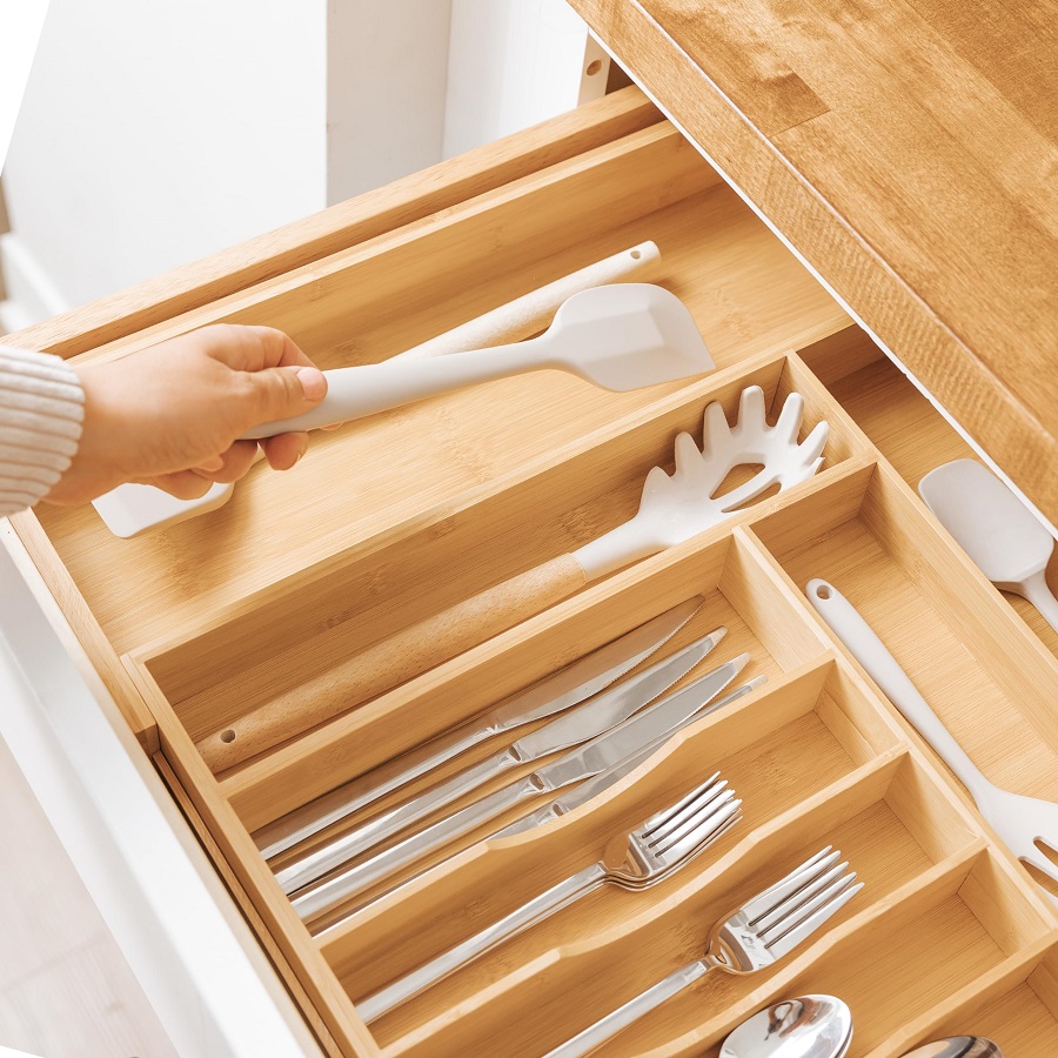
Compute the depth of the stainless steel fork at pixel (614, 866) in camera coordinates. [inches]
Maybe 31.2 in.
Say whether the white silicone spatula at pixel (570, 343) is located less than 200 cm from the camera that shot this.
yes
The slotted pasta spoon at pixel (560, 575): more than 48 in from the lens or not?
no
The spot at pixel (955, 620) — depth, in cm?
86.3 cm or so.
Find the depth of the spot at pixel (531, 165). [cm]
Approximately 93.3 cm.
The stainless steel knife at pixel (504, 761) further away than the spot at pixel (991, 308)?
yes
